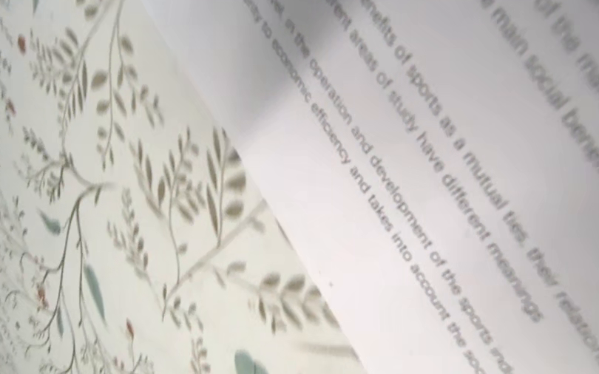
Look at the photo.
farther from lens, the surface at (x=578, y=306) or the surface at (x=393, y=361): The surface at (x=393, y=361).
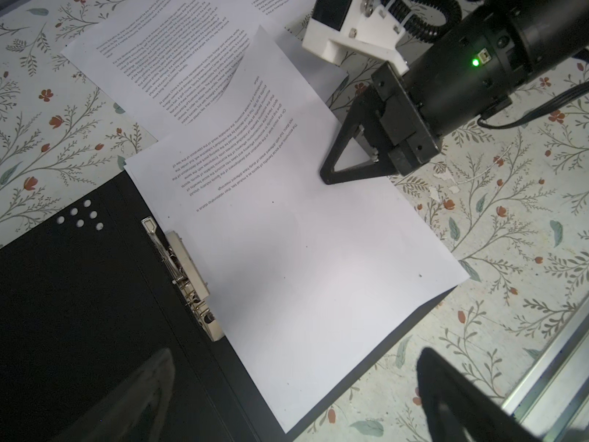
farther from lens, the surface at (x=29, y=244) or the surface at (x=371, y=55): The surface at (x=29, y=244).
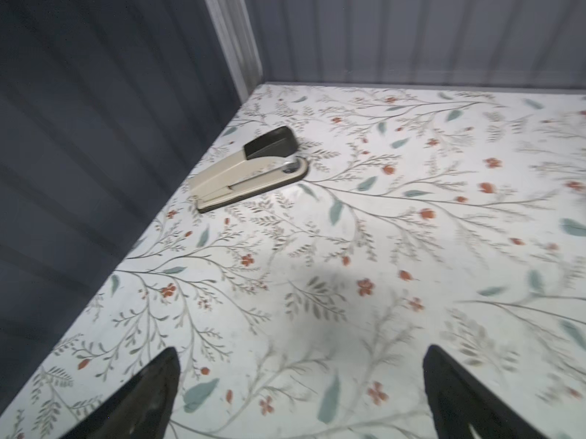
farther from lens, the surface at (x=567, y=139) or the surface at (x=506, y=390): The surface at (x=567, y=139).
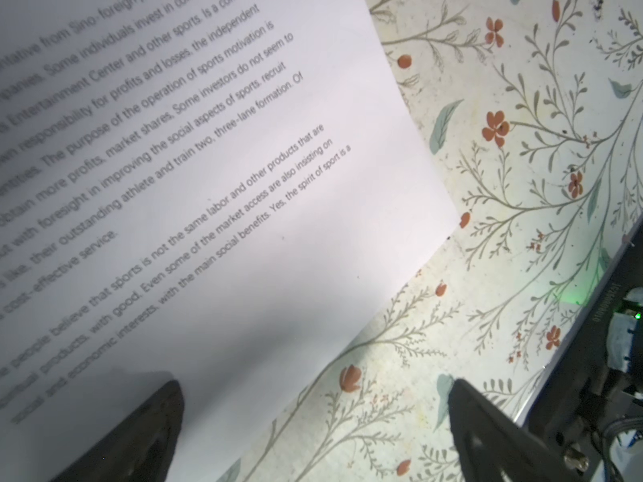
farther from lens, the surface at (x=418, y=417) or the surface at (x=84, y=82): The surface at (x=418, y=417).
